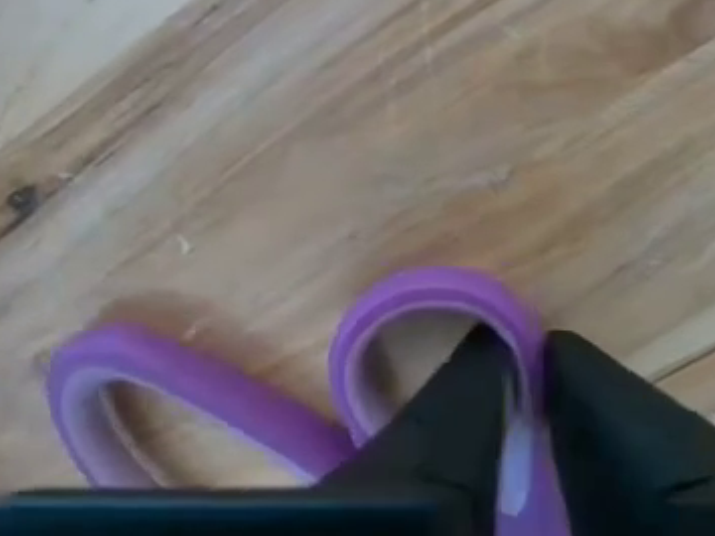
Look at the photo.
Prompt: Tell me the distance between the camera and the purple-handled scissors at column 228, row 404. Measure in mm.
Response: 98 mm

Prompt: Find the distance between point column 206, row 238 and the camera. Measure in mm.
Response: 93 mm

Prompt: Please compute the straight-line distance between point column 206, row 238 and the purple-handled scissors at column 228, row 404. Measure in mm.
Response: 24 mm

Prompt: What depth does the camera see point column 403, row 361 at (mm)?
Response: 95 mm

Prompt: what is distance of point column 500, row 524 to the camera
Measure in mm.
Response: 98 mm

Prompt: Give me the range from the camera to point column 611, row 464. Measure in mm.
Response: 70 mm

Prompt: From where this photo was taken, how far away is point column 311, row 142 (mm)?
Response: 85 mm

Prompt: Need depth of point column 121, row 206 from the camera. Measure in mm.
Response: 93 mm

